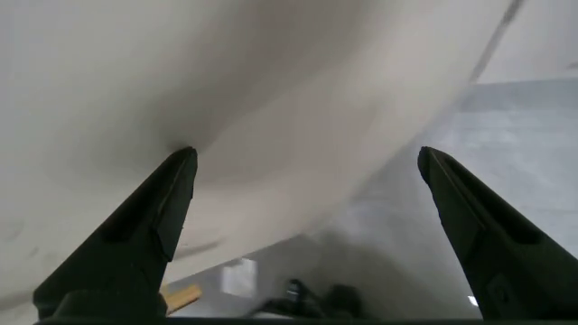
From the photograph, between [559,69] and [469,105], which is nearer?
[559,69]

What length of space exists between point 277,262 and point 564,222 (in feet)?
1.949

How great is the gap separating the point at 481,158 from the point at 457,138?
6.1cm

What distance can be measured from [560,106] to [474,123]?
0.459 ft

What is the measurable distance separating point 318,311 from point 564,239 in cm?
46.5

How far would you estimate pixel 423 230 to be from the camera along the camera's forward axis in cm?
63.1

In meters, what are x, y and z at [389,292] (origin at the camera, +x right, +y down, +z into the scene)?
(0.221, 0.285, 0.645)

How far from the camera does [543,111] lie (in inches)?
22.39

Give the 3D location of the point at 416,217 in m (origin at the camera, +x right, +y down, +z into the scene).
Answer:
(0.278, 0.119, 0.641)

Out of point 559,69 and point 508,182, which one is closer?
point 559,69

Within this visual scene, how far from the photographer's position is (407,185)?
2.154 ft

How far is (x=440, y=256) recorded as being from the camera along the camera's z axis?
2.004 feet

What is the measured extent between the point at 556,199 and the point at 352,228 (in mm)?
384

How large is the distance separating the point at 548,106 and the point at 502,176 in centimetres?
15.6

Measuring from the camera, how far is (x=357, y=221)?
2.266 feet

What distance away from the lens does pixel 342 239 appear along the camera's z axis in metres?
0.694

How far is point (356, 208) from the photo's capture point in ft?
2.290

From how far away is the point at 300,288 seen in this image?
0.529 metres

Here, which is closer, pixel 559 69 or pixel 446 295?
pixel 559 69

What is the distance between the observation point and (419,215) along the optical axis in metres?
0.638

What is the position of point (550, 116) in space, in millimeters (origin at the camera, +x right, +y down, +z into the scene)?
(499, -86, 563)
